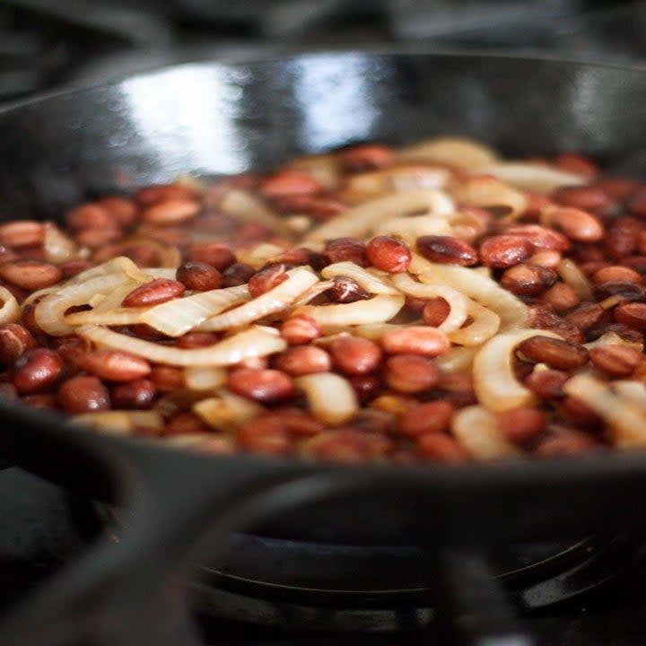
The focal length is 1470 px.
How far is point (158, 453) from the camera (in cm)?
24.7
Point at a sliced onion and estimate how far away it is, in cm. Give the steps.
Location: (190, 356)
Endpoints: (77, 333), (283, 349)
Size in the image = √((283 - 77)² + (349 - 333)²) = 207 px
True size ≈ 4.4 cm
Depth = focal length × true size / size in the image = 1470 × 4.4 / 207 = 31.2 cm
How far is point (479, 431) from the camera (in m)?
0.290
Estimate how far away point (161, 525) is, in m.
0.236
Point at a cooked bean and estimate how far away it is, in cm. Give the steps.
Location: (115, 365)
Endpoints: (81, 361), (150, 370)
Size in the image = √((150 - 81)² + (370 - 361)²) = 70 px
True size ≈ 1.5 cm
Depth = focal length × true size / size in the image = 1470 × 1.5 / 70 = 31.5 cm
